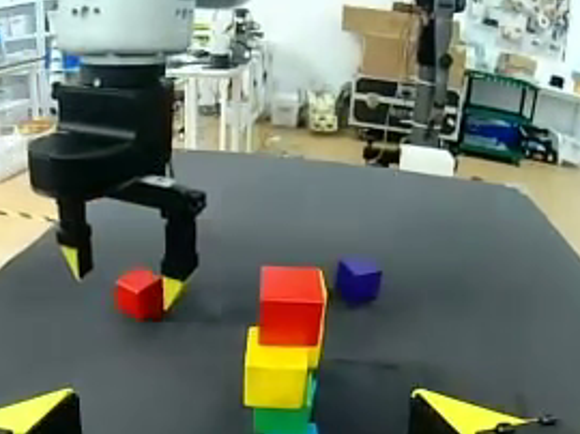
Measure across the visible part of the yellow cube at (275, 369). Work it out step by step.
Real size ~ 3.0 cm
Edge pixels: (246, 366), (308, 374)
Size in pixels = sqrt((308 - 246)**2 + (374 - 366)**2) = 63 px
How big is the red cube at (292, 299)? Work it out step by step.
Real size ~ 3.7 cm
Edge pixels: (290, 344), (294, 269)
Size in pixels = sqrt((294 - 290)**2 + (344 - 269)**2) = 75 px
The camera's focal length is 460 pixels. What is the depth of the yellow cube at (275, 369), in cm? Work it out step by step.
Depth = focal length * real size / size in pixels = 460 * 3.0 / 63 = 21.9 cm
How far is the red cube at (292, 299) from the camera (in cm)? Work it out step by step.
Depth = focal length * real size / size in pixels = 460 * 3.7 / 75 = 22.7 cm
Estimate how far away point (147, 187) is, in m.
0.314
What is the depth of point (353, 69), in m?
4.246
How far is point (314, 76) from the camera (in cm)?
436.0
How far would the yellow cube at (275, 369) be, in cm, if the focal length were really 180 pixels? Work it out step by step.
Depth = focal length * real size / size in pixels = 180 * 3.0 / 63 = 8.6 cm
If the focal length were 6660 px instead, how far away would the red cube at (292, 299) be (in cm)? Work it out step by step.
Depth = focal length * real size / size in pixels = 6660 * 3.7 / 75 = 328.6 cm
